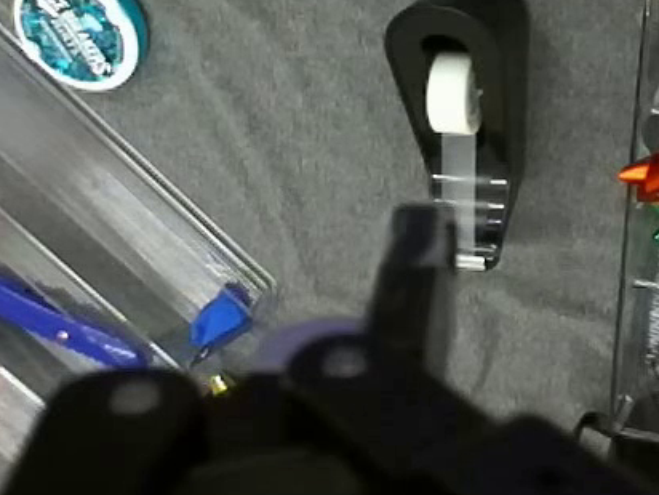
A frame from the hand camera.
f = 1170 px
what is distance of the spot at (x=264, y=92) to the camera

about 70.9 cm

For this photo, is the spot at (x=394, y=348) or the spot at (x=15, y=4) closer to the camera?

the spot at (x=394, y=348)

Compare the depth of the spot at (x=136, y=380) and the spot at (x=576, y=335); which is closer to the camera?

the spot at (x=136, y=380)

Tell me the distance from the camera to the spot at (x=218, y=466).

about 11.5 cm

Along the viewing direction, how far away is the spot at (x=327, y=383)?

about 11.5 cm

For the log: distance between the spot at (x=394, y=348) and the spot at (x=264, y=92)?

about 59.9 cm

